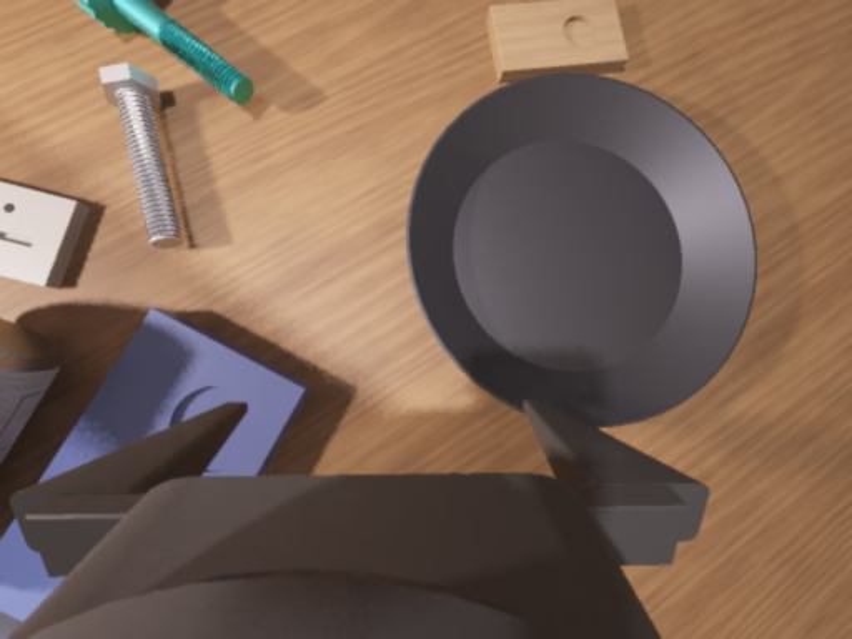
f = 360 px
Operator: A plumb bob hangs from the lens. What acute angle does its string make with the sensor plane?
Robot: 82 deg.
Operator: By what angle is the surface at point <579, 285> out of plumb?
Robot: 90 deg.
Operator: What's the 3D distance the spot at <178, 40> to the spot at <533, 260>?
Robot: 23.3 centimetres.
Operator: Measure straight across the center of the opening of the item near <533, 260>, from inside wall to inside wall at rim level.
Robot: 20.3 centimetres.
